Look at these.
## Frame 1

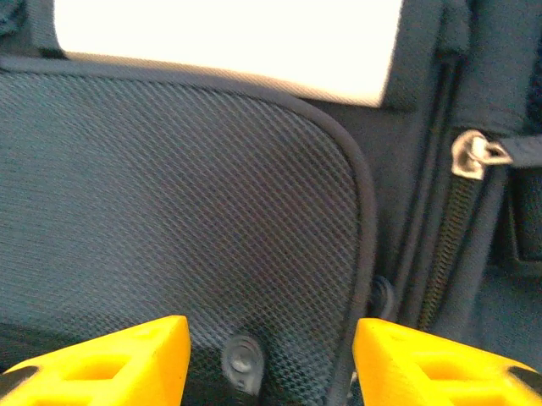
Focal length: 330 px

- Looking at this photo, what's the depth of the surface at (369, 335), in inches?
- roughly 3.2 inches
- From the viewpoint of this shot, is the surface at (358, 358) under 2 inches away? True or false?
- false
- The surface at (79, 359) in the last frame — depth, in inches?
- roughly 2.6 inches
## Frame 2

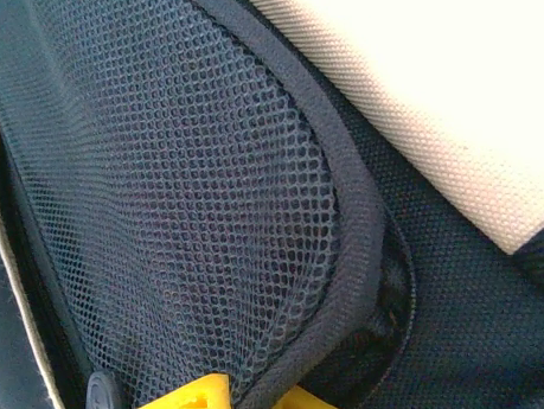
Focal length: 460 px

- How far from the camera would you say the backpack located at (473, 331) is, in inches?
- roughly 3.5 inches
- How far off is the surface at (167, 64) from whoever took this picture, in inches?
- roughly 3.6 inches
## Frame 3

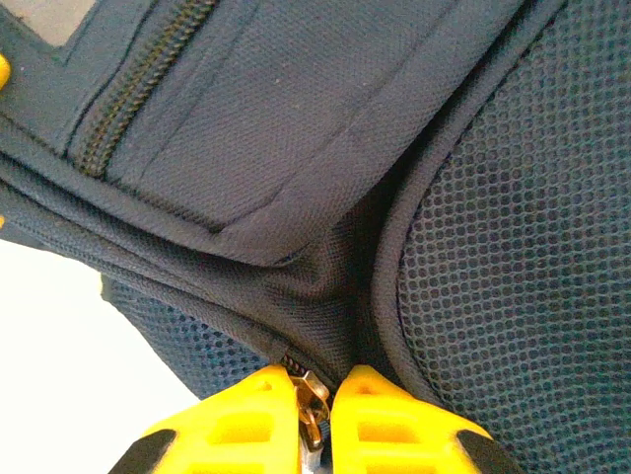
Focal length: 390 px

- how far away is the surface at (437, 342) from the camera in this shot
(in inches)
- roughly 3.1 inches
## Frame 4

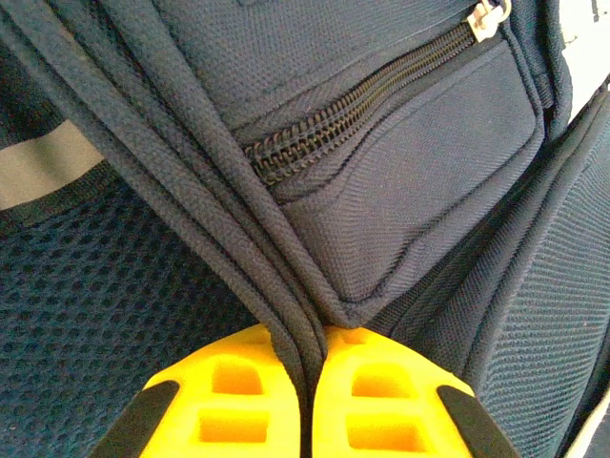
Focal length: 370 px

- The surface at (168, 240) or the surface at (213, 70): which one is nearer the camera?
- the surface at (213, 70)
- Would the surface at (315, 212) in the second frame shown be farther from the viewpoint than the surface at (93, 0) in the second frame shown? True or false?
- false
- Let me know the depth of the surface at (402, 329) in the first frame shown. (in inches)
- roughly 3.2 inches
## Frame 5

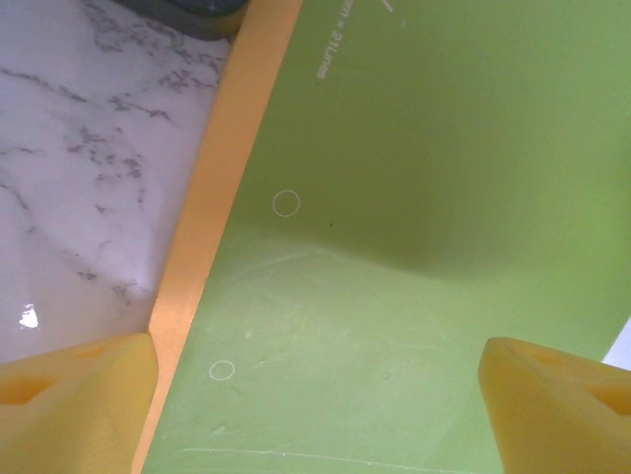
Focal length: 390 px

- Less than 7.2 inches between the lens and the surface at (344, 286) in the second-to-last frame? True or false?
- true
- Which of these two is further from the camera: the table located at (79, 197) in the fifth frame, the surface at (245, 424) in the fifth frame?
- the surface at (245, 424) in the fifth frame
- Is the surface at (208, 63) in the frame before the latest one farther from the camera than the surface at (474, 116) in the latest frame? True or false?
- false
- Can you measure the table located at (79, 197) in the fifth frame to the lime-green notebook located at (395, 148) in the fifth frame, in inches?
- roughly 2.8 inches
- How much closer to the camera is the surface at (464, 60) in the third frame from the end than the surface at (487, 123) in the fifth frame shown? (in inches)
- 0.9 inches
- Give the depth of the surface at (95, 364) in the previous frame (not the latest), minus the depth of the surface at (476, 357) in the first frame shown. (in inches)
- 0.9 inches
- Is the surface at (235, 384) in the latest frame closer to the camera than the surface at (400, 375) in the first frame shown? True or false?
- false
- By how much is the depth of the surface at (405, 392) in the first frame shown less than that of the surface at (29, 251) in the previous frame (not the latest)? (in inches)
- 0.9 inches
